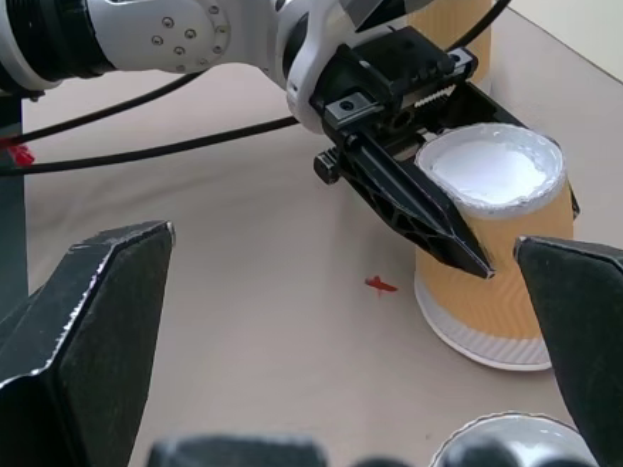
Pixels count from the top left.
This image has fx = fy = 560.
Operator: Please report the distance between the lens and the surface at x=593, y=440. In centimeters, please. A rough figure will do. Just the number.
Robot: 8
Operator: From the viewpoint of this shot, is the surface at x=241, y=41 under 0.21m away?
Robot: No.
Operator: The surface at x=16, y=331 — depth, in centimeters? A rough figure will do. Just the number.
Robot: 6
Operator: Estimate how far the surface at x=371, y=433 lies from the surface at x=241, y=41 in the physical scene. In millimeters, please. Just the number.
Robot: 193
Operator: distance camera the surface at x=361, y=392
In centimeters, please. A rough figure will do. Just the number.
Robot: 24
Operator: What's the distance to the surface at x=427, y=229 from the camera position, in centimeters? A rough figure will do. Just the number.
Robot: 21
